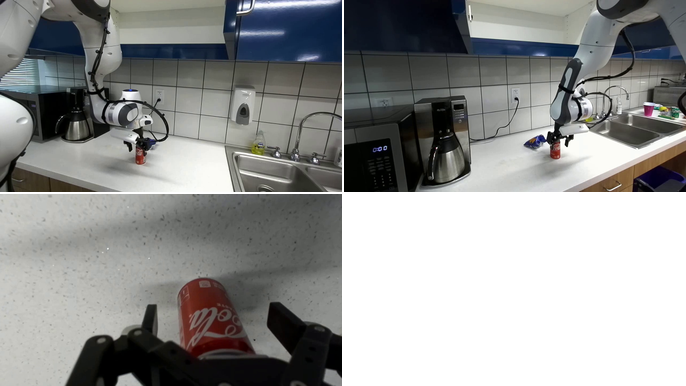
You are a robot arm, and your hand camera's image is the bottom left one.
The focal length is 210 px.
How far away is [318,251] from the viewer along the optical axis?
195mm

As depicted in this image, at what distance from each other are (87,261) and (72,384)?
0.14 metres

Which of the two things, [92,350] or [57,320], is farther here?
[57,320]

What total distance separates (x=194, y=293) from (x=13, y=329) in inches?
8.72

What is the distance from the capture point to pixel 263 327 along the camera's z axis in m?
0.25

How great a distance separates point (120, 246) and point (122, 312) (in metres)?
0.08

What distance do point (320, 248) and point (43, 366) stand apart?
14.15 inches

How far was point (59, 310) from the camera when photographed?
0.23 meters

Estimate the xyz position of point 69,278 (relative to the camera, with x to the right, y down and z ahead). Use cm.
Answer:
(-10.3, -1.1, 21.1)

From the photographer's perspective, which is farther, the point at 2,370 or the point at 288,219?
the point at 2,370

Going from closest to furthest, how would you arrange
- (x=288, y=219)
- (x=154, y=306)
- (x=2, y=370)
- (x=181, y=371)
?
(x=181, y=371) < (x=154, y=306) < (x=288, y=219) < (x=2, y=370)

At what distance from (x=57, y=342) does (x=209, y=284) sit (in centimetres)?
20.2

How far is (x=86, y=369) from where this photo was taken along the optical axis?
88 millimetres

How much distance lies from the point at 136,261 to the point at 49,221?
80mm

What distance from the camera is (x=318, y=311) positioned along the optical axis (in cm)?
23.4

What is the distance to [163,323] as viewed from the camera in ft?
0.81

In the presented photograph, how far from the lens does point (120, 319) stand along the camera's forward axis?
0.790ft

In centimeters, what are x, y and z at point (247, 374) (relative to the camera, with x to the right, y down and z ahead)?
(3.2, 3.6, 8.7)

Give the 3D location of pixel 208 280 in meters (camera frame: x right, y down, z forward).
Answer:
(0.037, -0.010, 0.207)

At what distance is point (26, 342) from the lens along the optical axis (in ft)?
0.86

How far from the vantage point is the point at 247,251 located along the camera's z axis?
0.20 m

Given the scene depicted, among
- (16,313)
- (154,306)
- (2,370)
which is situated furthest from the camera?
(2,370)

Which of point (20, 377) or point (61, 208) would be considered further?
point (20, 377)
